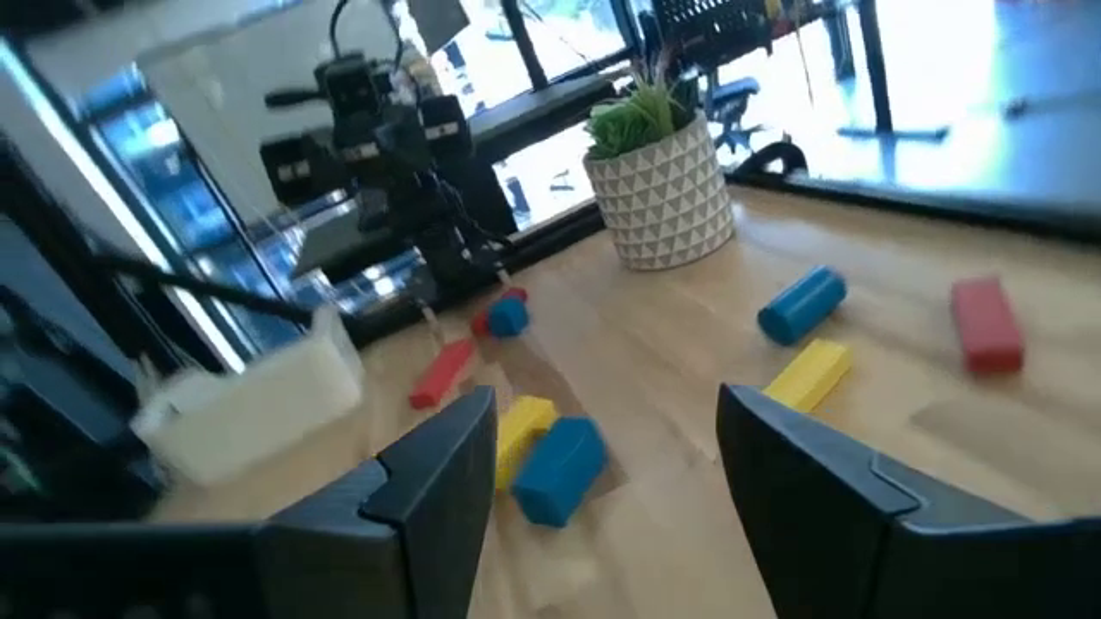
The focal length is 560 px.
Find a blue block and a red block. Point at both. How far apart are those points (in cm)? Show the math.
Blue block: at (568, 461), depth ≈ 32.8 cm
Red block: at (988, 329), depth ≈ 30.5 cm
Gap across the image ≈ 24.5 cm
Depth gap = 32.8 − 30.5 = 2.3 cm
Distance = √(gap across the image² + depth gap²) = √(24.5² + 2.3²) = 24.6 cm
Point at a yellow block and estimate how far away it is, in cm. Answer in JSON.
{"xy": [809, 379], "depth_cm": 32.7}
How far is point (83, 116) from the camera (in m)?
2.177
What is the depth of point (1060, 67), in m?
2.511
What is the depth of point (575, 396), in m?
0.440
